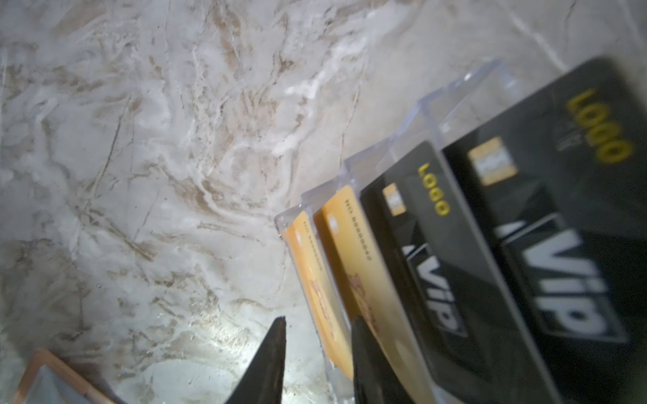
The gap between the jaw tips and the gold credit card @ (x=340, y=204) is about 0.05 m.
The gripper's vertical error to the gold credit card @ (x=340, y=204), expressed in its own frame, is 0.04 m up.
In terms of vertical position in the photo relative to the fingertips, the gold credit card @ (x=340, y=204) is further up.
